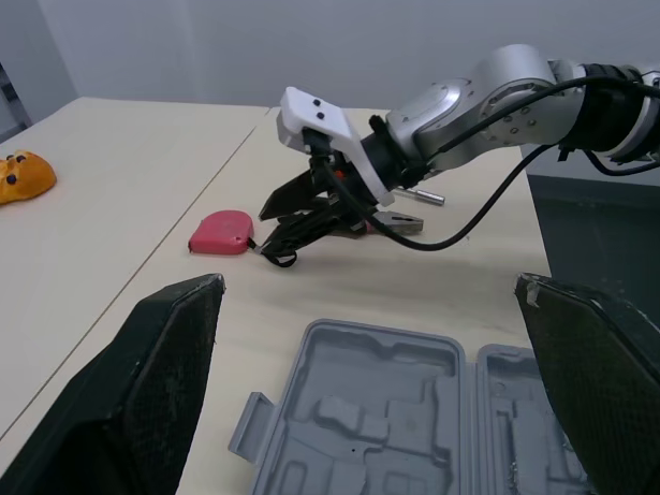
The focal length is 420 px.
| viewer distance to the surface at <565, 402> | 81 mm |
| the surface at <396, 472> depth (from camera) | 255 mm |
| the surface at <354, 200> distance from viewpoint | 320 mm |
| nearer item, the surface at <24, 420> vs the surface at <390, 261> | The surface at <24, 420> |
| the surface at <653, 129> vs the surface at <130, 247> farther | The surface at <130, 247> |
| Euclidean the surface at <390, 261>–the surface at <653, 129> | 227 mm |
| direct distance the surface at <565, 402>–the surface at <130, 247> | 453 mm |
